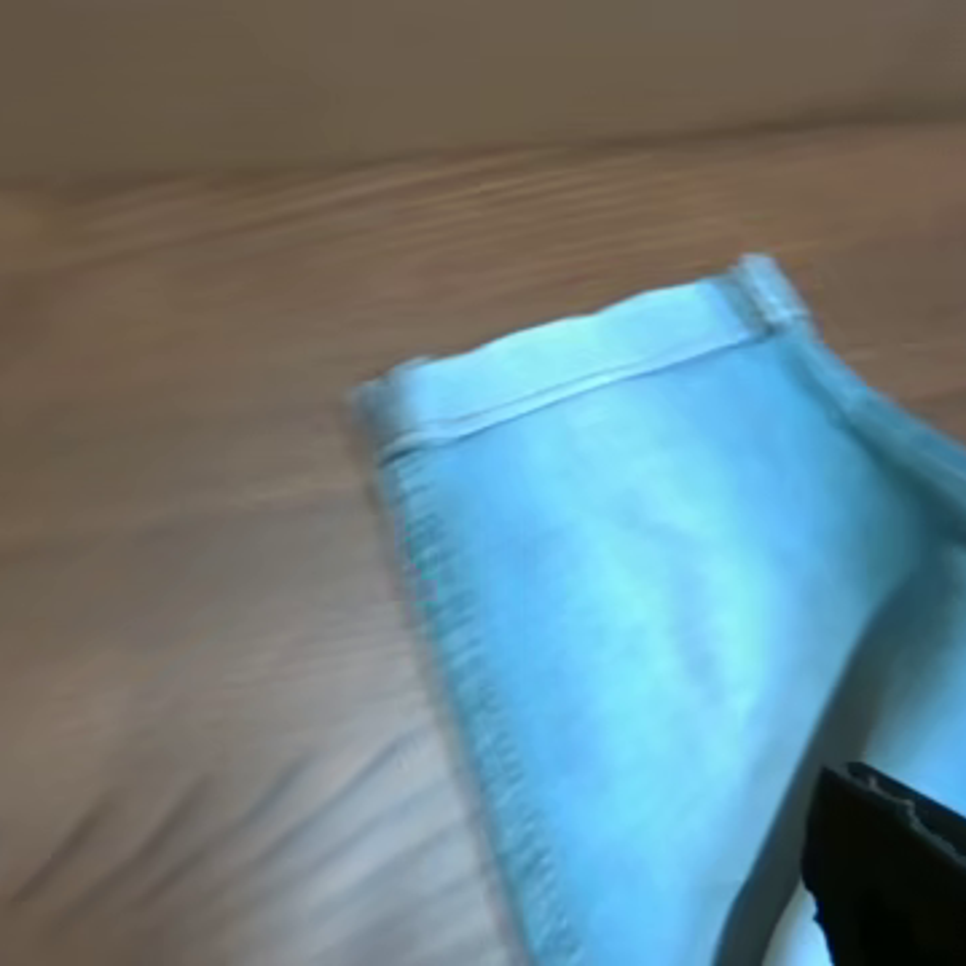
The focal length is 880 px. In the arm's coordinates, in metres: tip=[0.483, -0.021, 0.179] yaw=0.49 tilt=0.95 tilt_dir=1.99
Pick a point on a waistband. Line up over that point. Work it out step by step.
Waistband: at (438, 401)
Going straight down, the gripper lands at: (331, 892)
Gap right in the image ≈ 0.035 m
Gap up in the image ≈ 0.175 m
Image right, in the arm's axes = (cos(yaw), sin(yaw)) = (cos(0.49), sin(0.49)) = (0.882, 0.471)
Image up, in the arm's axes = (-sin(yaw), cos(yaw)) = (-0.471, 0.882)
Move = gap right · image right + gap up · image up = 0.035 · (0.882, 0.471) + 0.175 · (-0.471, 0.882) = (-0.052, 0.171) m
Goal = tip + move = (0.483, -0.021) + (-0.052, 0.171) = (0.431, 0.150) m
Length of the move = √((-0.052)² + 0.171²) = 0.179 m
Lined up before moving (within 0.02 m)? 0.179 ≥ 0.02, so no
